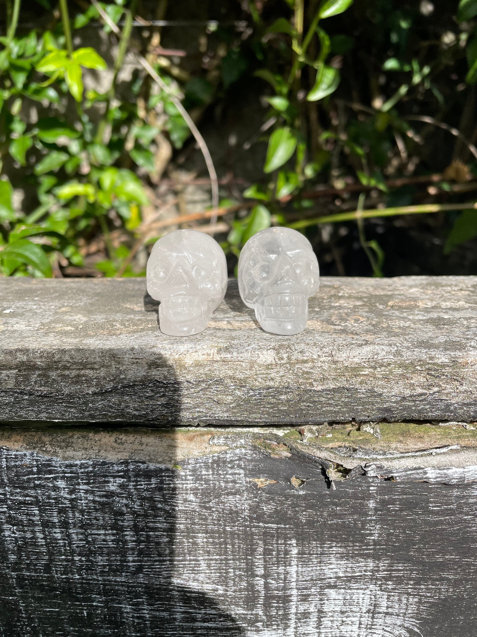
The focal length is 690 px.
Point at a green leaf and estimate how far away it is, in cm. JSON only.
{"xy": [280, 148], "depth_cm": 32.8}
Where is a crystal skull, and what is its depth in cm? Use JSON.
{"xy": [278, 279], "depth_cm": 21.9}
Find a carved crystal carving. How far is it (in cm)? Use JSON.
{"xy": [186, 281], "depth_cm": 21.8}
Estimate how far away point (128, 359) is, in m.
0.21
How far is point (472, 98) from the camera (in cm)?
39.3
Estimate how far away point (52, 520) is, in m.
0.22
